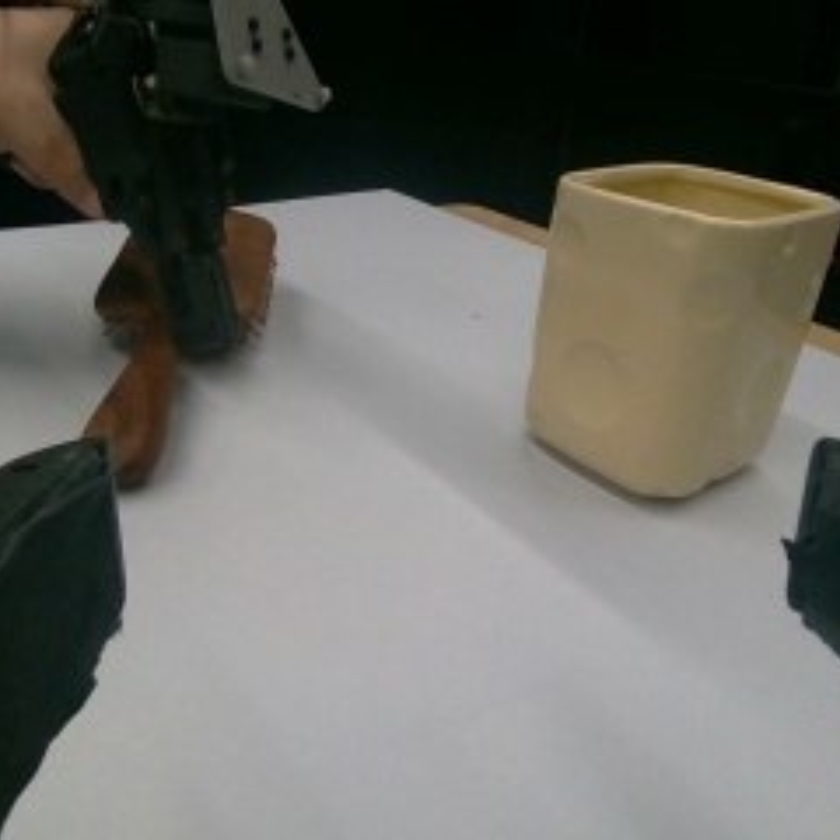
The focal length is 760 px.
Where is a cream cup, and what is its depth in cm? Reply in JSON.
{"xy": [677, 323], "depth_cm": 25.1}
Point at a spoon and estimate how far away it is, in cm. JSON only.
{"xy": [148, 383], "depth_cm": 30.3}
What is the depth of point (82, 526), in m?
0.079
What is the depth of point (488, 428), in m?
0.337
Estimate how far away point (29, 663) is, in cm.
7.0
